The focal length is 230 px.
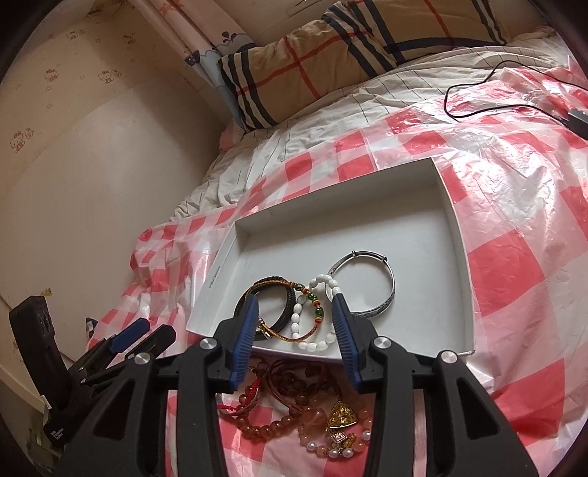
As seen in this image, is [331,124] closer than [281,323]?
No

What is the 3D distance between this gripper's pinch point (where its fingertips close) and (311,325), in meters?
0.07

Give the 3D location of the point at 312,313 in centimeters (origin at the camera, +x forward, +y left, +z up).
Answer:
(20.0, -1.6, -6.2)

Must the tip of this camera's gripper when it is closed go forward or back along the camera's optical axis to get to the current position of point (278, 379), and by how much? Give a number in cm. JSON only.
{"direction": "forward", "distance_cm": 3.7}

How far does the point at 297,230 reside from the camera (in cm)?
29.1

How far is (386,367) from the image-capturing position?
2.50 inches

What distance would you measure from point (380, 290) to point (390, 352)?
0.11m

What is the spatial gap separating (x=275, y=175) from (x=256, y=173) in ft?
0.48

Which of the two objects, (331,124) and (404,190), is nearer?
(404,190)

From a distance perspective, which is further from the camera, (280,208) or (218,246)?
(218,246)

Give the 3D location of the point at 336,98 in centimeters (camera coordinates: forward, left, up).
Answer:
(62.5, -13.7, 49.2)

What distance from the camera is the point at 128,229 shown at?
2.169 feet

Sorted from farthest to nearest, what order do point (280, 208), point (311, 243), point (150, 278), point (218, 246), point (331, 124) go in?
point (331, 124)
point (150, 278)
point (218, 246)
point (280, 208)
point (311, 243)

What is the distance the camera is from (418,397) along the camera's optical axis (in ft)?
0.34

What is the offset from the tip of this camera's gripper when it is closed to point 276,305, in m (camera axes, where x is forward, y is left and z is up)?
(0.104, 0.021, -0.026)

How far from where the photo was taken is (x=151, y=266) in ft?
1.49

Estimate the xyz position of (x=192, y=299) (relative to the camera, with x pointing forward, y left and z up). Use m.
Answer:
(0.307, 0.153, -0.079)

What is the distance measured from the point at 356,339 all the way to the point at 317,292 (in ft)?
0.43

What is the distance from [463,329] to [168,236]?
2.271 feet

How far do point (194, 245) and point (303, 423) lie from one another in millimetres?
351

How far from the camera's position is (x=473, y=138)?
0.19 metres

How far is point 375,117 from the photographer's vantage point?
41.3cm

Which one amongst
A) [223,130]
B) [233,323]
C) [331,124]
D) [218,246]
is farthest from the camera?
[223,130]

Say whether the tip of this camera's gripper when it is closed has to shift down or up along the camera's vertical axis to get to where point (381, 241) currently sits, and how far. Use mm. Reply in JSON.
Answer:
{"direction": "up", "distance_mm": 41}

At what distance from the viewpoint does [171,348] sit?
0.27 metres

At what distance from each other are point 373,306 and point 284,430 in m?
0.13

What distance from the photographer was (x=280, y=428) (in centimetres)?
13.5
